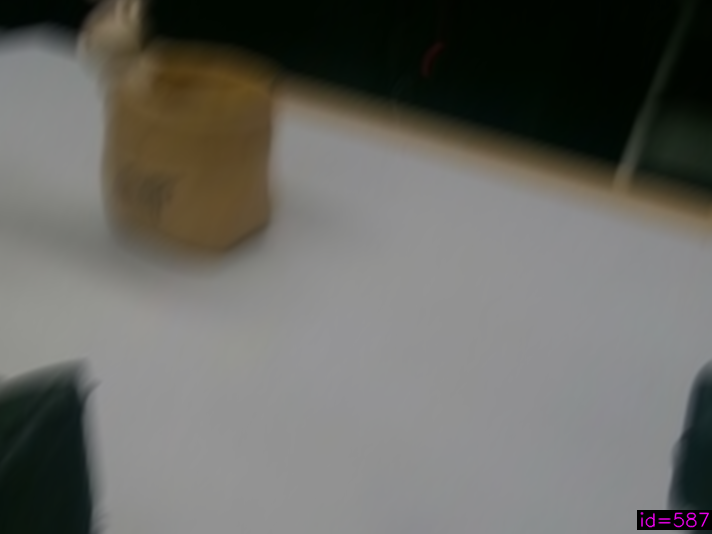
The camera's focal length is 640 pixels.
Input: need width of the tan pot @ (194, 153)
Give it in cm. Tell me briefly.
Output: It measures about 7.7 centimeters.
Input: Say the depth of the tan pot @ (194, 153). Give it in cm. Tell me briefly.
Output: 27.5 centimeters or so.
